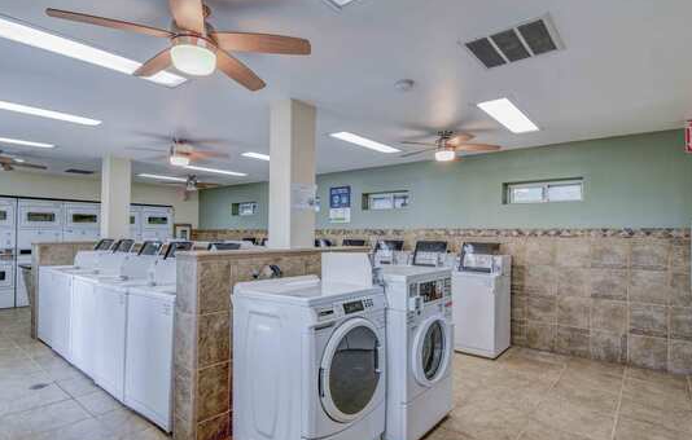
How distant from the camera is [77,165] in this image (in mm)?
6761

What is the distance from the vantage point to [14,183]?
24.0ft

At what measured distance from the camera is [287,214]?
3.42 metres

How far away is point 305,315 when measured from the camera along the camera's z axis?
1.94 m

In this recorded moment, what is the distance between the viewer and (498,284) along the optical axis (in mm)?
4453

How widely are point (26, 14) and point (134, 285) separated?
1934mm

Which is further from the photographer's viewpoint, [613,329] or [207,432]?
[613,329]

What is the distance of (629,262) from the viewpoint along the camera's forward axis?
13.9ft

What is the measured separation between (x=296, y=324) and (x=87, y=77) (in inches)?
104

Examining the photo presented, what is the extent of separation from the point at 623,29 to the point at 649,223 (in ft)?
9.59

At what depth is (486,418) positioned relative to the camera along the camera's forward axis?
2.88 meters

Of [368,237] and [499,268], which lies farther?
[368,237]

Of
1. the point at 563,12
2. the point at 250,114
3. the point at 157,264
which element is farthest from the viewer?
the point at 250,114

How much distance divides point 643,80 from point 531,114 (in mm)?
934

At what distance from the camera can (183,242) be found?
11.5ft

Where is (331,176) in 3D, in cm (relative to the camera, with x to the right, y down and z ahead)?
(-29, -85, 741)

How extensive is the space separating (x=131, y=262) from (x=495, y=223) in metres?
4.44

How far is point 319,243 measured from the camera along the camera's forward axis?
6872 millimetres

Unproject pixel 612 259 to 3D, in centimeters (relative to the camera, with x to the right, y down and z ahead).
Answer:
(309, 46, 434)

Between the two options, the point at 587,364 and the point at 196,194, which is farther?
the point at 196,194

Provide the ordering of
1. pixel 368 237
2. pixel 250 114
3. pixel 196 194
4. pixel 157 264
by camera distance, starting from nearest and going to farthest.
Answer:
1. pixel 157 264
2. pixel 250 114
3. pixel 368 237
4. pixel 196 194

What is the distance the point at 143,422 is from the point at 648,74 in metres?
4.50

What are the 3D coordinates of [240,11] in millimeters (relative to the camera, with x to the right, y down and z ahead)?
(-563, -1116, 2032)
